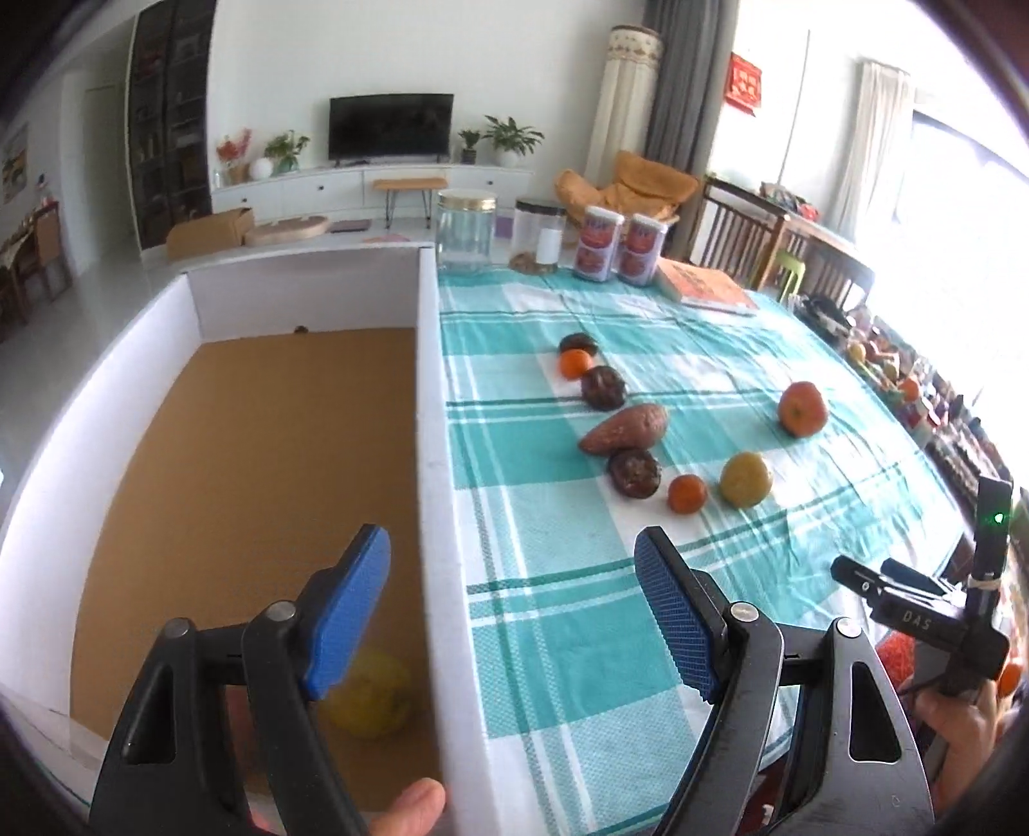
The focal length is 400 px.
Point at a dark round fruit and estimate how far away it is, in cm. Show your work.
Pixel: (602, 384)
Opposite edges: (581, 388), (625, 388)
Size in pixels = 625 - 581 = 44 px
Actual size ≈ 4.3 cm
Distance from the camera = focal length · actual size / size in pixels = 400 · 4.3 / 44 = 39.1 cm
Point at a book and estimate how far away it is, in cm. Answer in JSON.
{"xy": [709, 289], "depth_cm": 64.3}
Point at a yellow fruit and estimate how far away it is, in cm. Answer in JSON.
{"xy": [745, 483], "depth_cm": 28.8}
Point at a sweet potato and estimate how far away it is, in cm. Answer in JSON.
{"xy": [641, 425], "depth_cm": 32.1}
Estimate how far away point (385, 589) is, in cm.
22.0
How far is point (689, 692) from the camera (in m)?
0.191
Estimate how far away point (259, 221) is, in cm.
213.3
